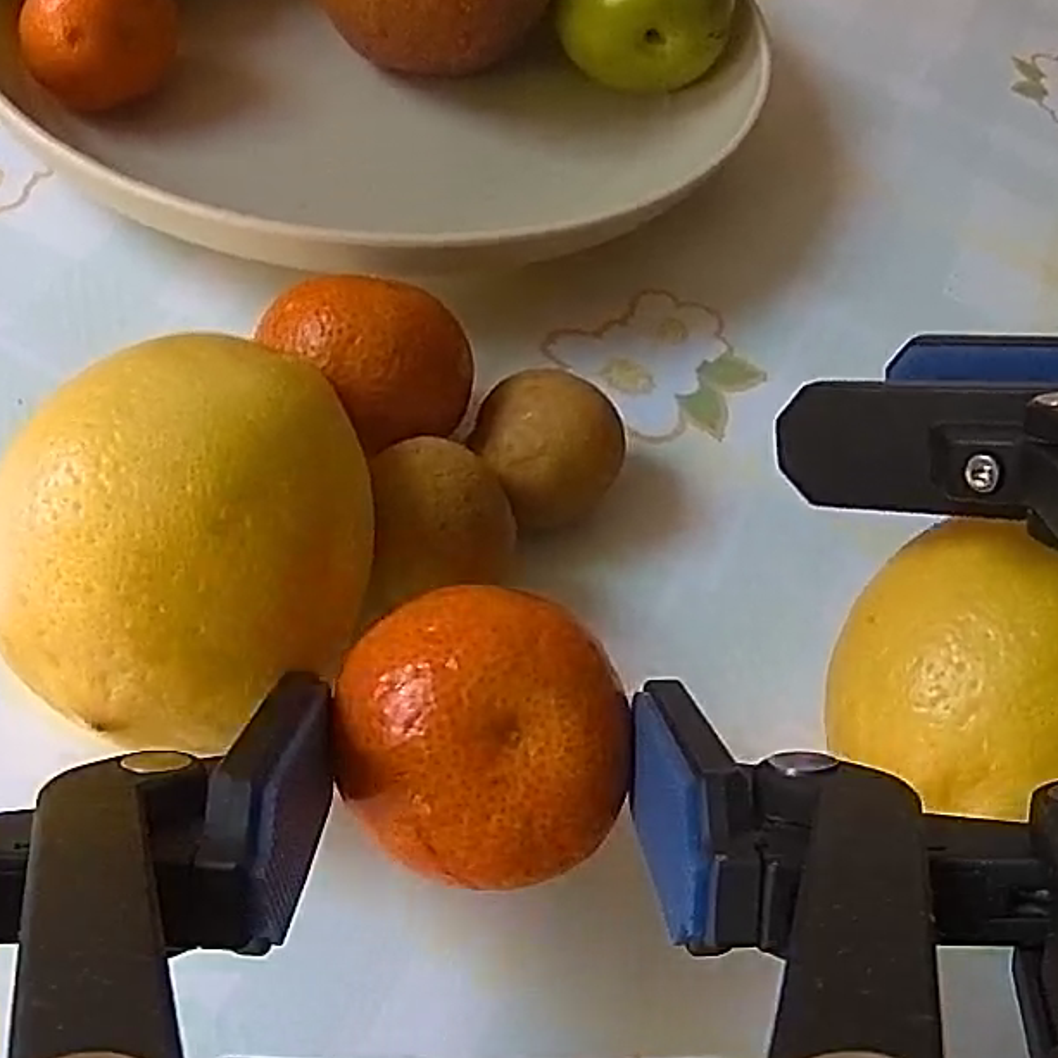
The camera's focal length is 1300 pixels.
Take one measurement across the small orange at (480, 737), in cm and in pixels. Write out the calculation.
Actual size ≈ 3.6 cm
Endpoints: (480, 585), (480, 887)
Size in the image = 887 − 585 = 302 px
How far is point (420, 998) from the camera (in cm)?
17.1
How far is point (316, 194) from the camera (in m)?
0.273
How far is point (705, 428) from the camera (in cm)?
25.3
